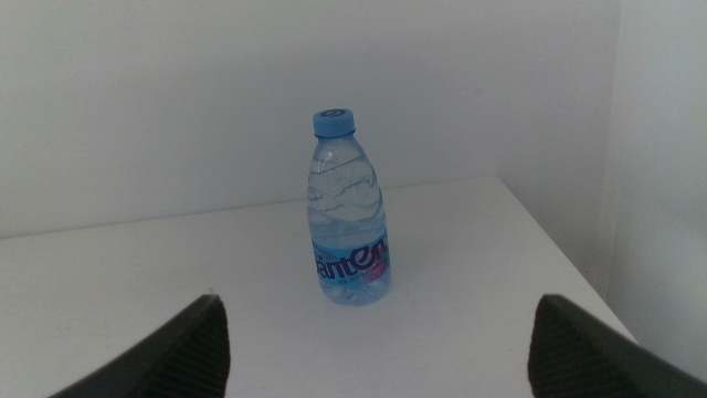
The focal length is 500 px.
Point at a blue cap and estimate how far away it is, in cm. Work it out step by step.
Position in the image: (335, 126)
Endpoints: (313, 126), (352, 119)
Span in the image = √((352 - 313)² + (126 - 119)²) = 40 px
Real span ≈ 3.0 cm
Distance = focal length · real span / span in the image = 500 · 3.0 / 40 = 37.5 cm
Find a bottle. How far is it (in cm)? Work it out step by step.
Position in the image: (347, 213)
Endpoints: (335, 110), (355, 305)
Span in the image = √((355 - 335)² + (305 - 110)²) = 196 px
Real span ≈ 16.7 cm
Distance = focal length · real span / span in the image = 500 · 16.7 / 196 = 42.6 cm
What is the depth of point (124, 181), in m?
0.635
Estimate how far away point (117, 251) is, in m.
0.578
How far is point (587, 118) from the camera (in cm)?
63.3
